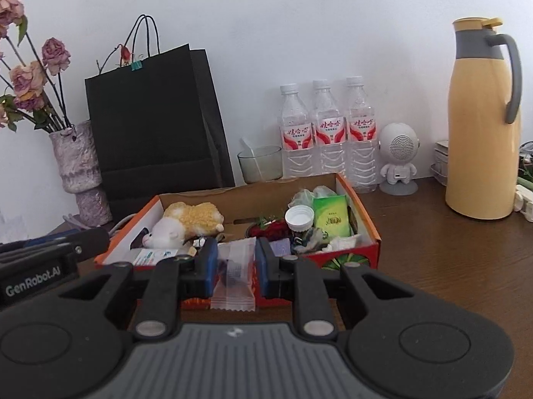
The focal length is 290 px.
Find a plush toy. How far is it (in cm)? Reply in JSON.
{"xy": [182, 222], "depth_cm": 45.0}
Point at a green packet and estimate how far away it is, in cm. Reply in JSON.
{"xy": [330, 209], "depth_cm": 37.9}
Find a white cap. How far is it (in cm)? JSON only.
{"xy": [353, 80], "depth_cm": 47.4}
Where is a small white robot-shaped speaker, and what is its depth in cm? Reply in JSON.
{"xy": [400, 144], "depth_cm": 45.6}
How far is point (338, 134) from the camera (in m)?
0.491
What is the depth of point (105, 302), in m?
0.064
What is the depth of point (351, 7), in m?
0.454
